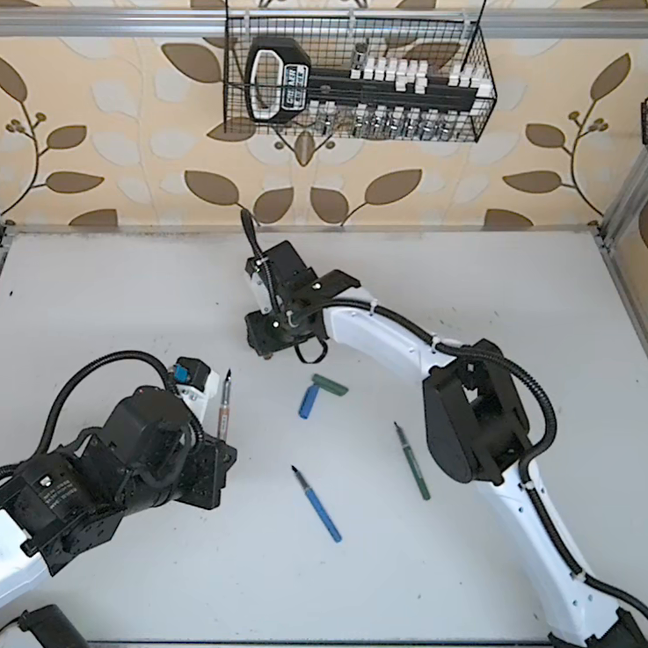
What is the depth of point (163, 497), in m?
0.609
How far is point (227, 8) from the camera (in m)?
0.901
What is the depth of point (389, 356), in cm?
71.1
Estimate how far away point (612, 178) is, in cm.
116.4
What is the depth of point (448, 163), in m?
1.140
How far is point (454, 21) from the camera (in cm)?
90.7
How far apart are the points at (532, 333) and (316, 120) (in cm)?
52.2
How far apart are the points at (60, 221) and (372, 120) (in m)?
0.664
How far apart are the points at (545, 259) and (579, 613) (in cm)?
67.7
